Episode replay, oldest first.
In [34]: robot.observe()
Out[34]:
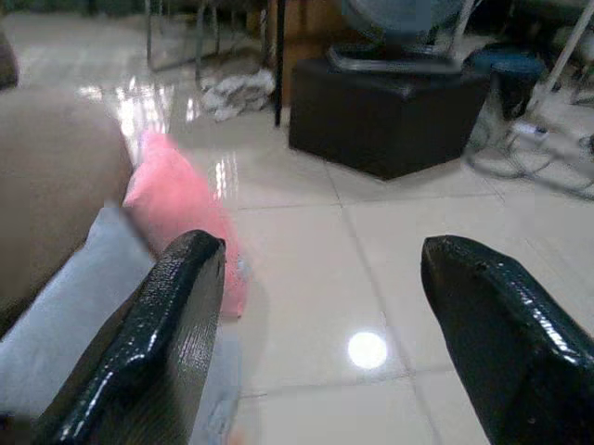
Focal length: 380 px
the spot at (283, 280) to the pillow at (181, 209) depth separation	0.246 meters
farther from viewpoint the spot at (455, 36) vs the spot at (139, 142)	the spot at (455, 36)
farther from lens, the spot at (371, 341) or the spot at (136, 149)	the spot at (371, 341)
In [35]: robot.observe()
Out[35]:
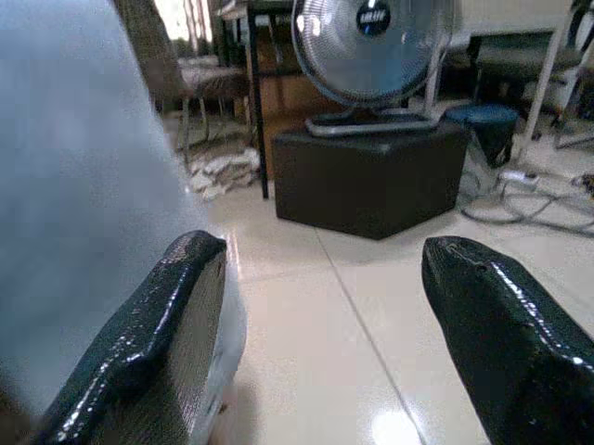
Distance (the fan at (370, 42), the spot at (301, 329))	0.745 meters
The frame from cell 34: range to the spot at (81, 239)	0.462 meters
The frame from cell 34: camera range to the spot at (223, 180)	1.103 meters
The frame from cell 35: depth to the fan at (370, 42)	0.983 meters
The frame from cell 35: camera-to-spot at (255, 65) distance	1.161 meters
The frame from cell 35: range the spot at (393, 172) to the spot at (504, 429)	0.949 meters
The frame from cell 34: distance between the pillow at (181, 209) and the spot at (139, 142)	0.160 meters
